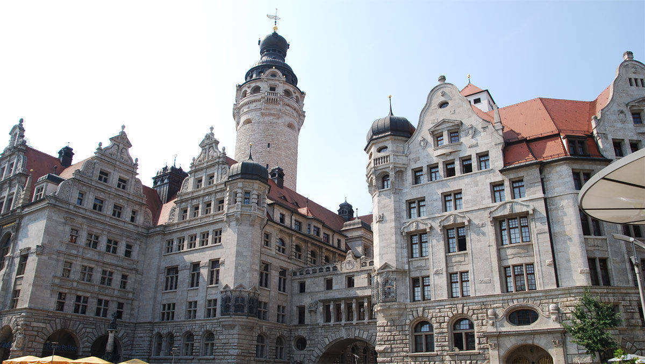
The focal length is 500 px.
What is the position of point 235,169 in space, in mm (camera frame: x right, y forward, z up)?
(-7917, 45719, 1169)

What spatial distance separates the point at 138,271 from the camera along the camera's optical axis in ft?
163

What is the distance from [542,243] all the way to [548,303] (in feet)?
11.9

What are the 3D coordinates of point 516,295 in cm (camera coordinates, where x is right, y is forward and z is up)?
(1181, 3066, -693)

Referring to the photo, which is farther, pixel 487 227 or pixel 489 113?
pixel 489 113

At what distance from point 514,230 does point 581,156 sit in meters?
6.44

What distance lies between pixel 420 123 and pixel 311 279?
56.8ft

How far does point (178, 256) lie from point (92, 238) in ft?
26.3

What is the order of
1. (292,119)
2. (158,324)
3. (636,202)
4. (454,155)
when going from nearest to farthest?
(636,202) → (454,155) → (158,324) → (292,119)

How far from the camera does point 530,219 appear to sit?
3200cm

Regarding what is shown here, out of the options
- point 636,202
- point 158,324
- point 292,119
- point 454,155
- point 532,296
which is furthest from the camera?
point 292,119

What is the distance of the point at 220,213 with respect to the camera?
4591 cm

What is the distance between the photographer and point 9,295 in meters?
42.2

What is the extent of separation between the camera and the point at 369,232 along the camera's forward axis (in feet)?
193

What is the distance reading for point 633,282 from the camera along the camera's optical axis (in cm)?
2953

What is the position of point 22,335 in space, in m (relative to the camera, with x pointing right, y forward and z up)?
(-23.23, 39.03, -11.85)

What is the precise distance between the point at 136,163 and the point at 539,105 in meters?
39.1

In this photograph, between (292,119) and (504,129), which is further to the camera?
(292,119)

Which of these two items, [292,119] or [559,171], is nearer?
[559,171]

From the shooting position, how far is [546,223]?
3127 centimetres

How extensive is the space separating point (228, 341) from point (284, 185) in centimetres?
2675

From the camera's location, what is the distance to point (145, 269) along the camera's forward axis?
5003 centimetres

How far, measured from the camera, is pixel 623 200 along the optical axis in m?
15.5
